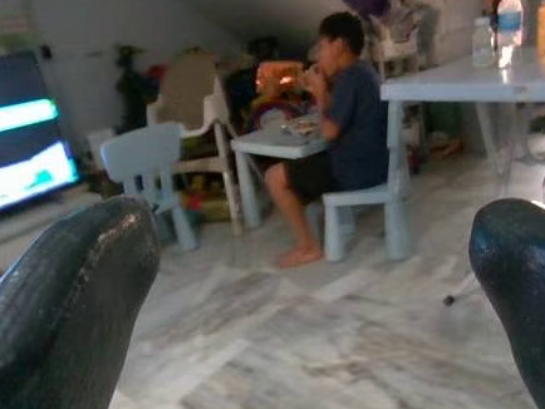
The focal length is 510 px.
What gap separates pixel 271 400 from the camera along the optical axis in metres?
1.33

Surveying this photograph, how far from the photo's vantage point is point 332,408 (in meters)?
1.27

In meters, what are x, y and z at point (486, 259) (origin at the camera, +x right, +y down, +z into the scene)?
(0.040, 0.010, 0.094)

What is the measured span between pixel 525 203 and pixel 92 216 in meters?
0.08

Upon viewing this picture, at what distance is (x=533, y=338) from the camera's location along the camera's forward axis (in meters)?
0.08

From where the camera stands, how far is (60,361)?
6.4 centimetres

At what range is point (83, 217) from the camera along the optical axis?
8.7cm

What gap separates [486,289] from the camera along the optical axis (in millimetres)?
99

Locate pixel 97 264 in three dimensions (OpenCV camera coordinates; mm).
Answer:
(-26, 9, 76)

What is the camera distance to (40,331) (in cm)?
6.2

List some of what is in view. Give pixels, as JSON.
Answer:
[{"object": "person", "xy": [343, 132]}]

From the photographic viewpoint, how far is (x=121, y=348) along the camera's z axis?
0.09m
